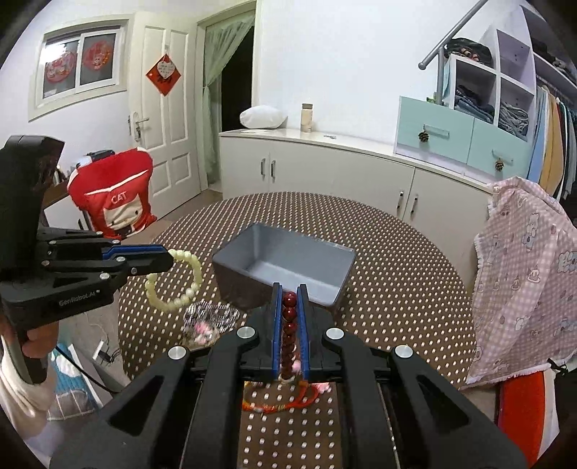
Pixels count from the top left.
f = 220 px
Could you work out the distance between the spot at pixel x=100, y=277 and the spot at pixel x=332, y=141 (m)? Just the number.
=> 1.102
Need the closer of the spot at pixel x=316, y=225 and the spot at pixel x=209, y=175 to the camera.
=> spot at pixel x=316, y=225
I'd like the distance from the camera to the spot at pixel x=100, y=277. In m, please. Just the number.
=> 0.093
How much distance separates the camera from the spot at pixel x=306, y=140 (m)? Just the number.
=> 1.019
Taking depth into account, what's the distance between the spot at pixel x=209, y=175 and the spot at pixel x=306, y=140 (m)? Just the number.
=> 1.720
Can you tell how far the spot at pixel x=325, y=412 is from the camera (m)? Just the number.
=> 0.152
